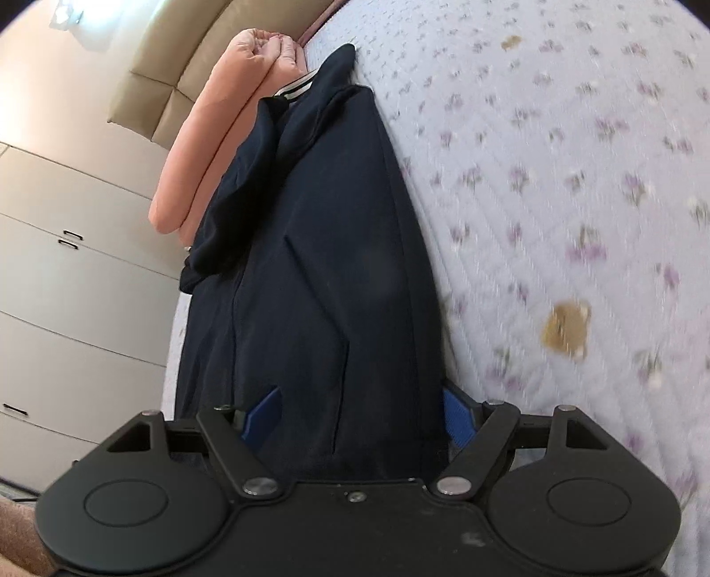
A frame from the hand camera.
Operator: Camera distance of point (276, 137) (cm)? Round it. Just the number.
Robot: 41
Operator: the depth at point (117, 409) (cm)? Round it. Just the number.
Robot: 105
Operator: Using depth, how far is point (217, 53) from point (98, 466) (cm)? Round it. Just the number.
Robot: 131
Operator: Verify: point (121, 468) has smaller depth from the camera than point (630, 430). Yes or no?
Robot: yes
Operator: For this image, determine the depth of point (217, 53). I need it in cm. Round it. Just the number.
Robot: 84
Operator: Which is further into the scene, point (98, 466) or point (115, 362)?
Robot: point (115, 362)
